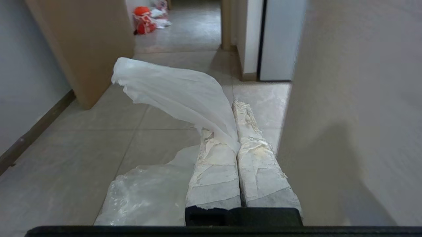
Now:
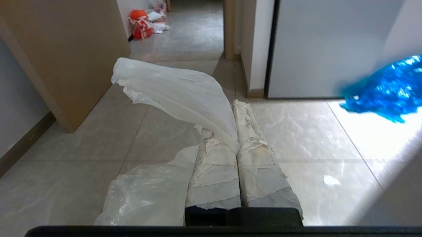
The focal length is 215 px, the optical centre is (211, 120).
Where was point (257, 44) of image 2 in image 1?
[249, 32]
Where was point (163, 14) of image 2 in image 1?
[164, 11]
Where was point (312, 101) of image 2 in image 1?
hidden
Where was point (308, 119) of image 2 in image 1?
hidden
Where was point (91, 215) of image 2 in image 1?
[111, 168]
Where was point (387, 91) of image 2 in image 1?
hidden
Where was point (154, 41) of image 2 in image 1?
[157, 35]
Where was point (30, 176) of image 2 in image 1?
[57, 142]
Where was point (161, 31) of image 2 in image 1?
[163, 26]
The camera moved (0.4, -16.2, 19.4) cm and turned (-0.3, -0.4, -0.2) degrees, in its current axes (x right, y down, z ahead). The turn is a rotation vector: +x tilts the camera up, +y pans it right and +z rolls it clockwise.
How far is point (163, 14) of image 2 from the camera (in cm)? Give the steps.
Match in image 1: (164, 11)
Lens distortion: small
Without the rotation = (164, 11) rotated by (0.3, 0.4, 0.2) degrees = (166, 10)
Disparity in y = 10 - 14 = -4 px, too small to triangulate
Depth ≈ 301.3 cm
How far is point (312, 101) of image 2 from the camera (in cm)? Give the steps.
Match in image 1: hidden, so can't triangulate
Depth ≈ 144.1 cm
